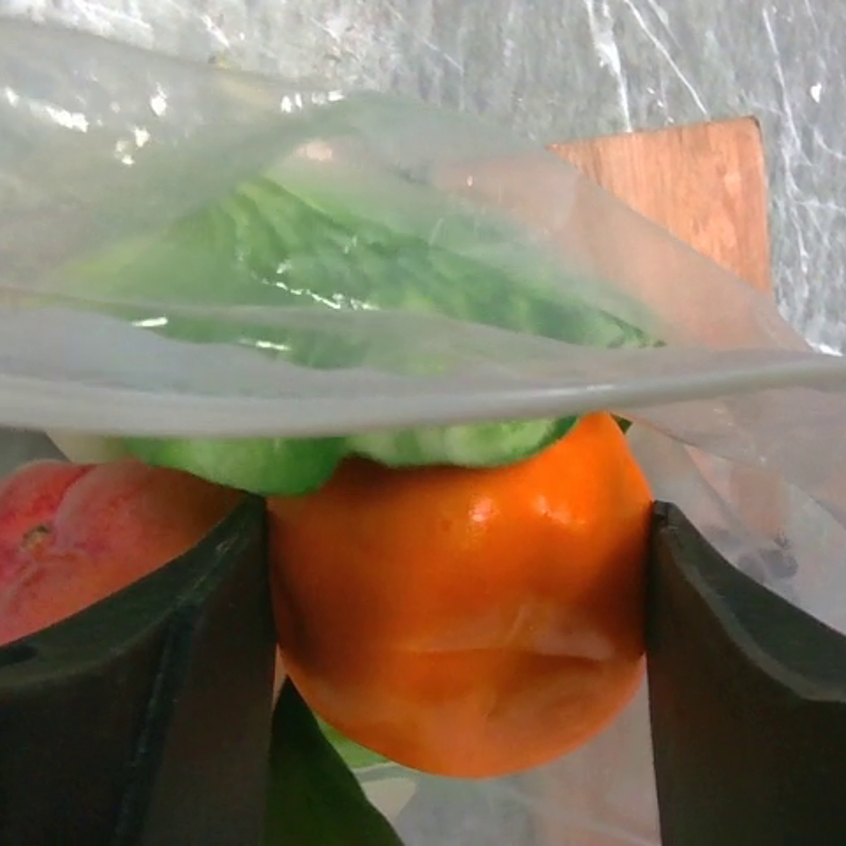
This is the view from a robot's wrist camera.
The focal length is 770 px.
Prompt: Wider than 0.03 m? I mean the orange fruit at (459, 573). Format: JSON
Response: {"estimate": true}

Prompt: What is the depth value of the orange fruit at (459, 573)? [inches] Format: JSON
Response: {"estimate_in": 4.2}

